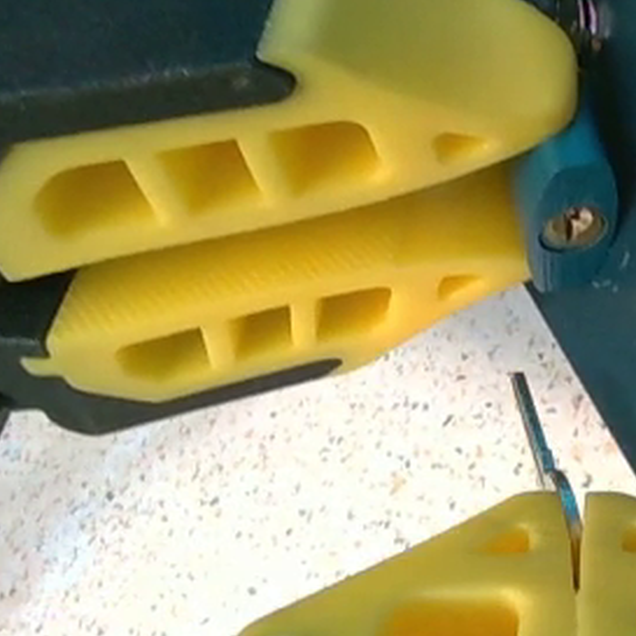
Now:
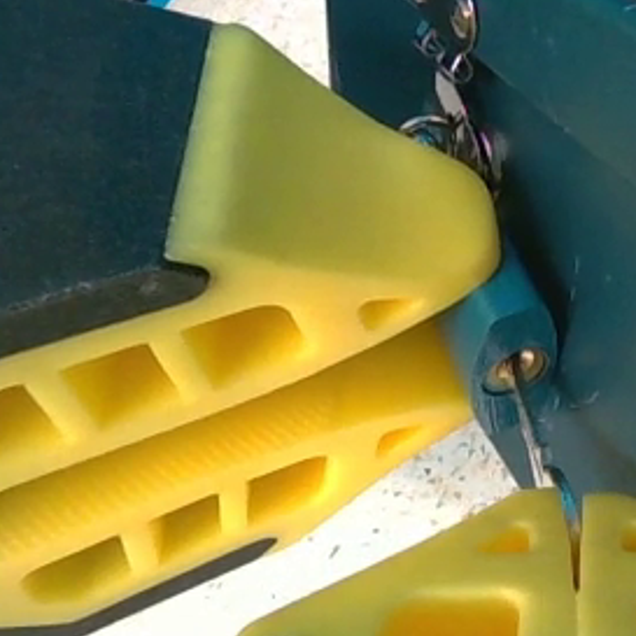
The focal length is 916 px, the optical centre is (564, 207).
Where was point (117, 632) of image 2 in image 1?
[244, 471]
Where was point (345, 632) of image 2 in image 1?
on the gripper
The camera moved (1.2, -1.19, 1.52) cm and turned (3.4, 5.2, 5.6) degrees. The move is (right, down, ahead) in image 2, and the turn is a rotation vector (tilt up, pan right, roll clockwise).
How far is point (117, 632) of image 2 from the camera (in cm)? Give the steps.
Same point in image 1: (244, 471)
Lens distortion: too large to triangulate
Estimated depth ~ 28.6 cm
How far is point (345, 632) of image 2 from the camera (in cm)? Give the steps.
Same point in image 1: it moves with the camera, so can't triangulate
Estimated depth ~ 6.6 cm
